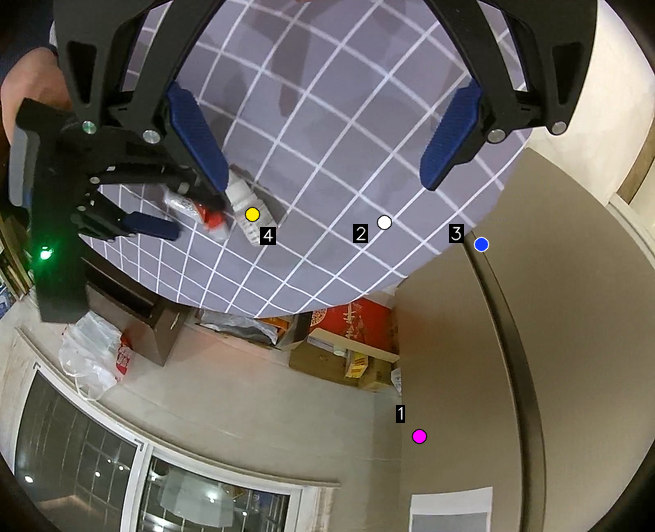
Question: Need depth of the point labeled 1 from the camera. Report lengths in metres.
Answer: 0.614 meters

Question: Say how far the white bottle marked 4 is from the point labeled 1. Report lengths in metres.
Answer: 0.821 meters

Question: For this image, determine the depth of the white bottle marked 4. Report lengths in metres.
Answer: 0.169 meters

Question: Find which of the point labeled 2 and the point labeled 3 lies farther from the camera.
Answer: the point labeled 3

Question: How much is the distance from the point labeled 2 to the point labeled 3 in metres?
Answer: 0.749 meters

